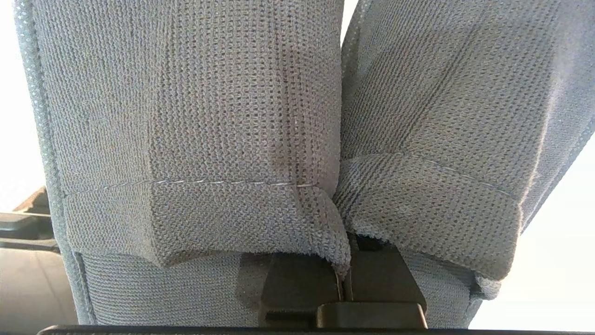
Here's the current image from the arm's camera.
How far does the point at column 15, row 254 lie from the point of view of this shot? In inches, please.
10.7 inches.

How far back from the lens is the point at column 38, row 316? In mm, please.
291 millimeters.

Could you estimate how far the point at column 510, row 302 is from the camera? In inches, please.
22.5 inches.

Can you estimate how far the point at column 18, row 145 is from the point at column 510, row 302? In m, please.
0.928 meters.

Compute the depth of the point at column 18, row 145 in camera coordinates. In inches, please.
19.6 inches.

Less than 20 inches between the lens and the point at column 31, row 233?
Yes.

